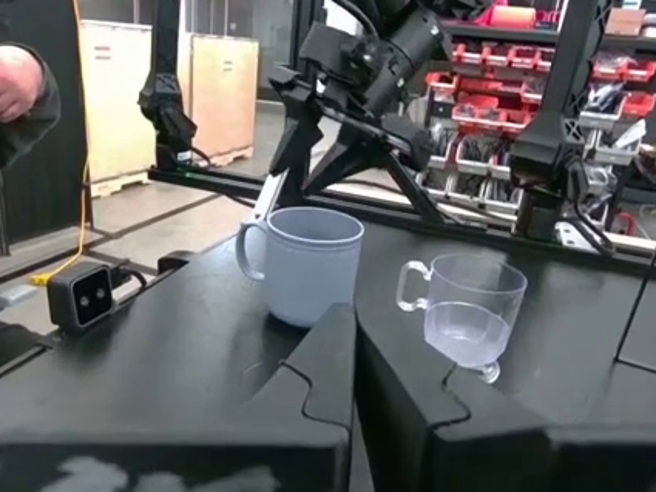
Work out how far the point at (241, 77) is from the camera's viewpoint.
[a] 46.9cm [b] 360.8cm [c] 92.5cm [d] 182.7cm
Answer: b
Please report the distance between the lens and the point at (121, 386).
[a] 12.3cm [b] 25.0cm [c] 17.6cm [d] 35.5cm
Answer: d
Give me the range from the camera to the point at (477, 411).
[a] 3.6cm [b] 6.1cm
Answer: b
